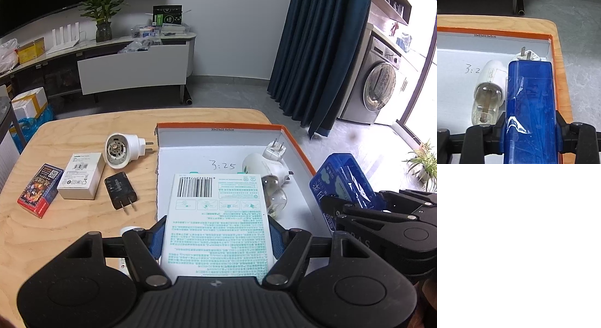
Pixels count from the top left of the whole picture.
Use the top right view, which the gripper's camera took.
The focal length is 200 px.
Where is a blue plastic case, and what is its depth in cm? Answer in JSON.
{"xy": [530, 108], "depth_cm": 11.4}
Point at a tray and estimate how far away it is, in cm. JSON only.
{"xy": [490, 33], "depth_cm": 34.1}
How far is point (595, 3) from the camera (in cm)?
164.2
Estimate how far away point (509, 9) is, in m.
1.364
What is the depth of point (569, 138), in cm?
9.6
